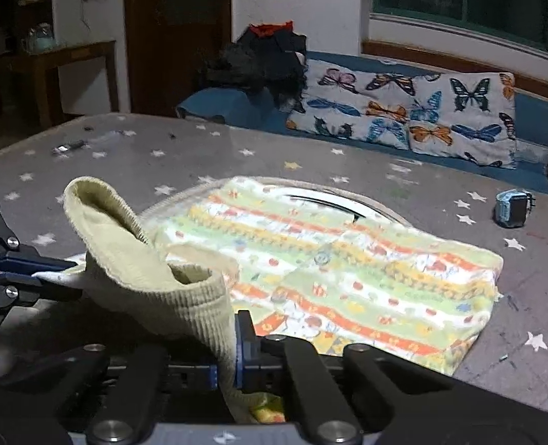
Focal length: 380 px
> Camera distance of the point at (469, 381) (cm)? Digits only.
22.9
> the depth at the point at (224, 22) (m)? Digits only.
2.155
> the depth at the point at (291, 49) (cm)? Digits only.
191.7
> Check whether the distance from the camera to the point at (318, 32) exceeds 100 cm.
Yes
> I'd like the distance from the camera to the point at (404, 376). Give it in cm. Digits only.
7.9
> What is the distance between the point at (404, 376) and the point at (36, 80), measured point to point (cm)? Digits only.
255.1
